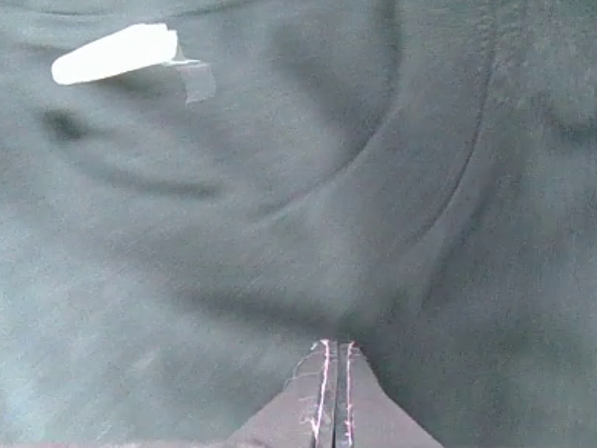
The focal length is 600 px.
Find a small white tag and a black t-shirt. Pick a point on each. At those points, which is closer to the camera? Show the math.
Small white tag: pixel (143, 45), depth ~ 15.7 cm
Black t-shirt: pixel (468, 127), depth ~ 13.6 cm
Depths: 13.6 < 15.7
Closer: black t-shirt
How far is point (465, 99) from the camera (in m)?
0.136
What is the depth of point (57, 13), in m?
0.175
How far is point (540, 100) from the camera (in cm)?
13.4
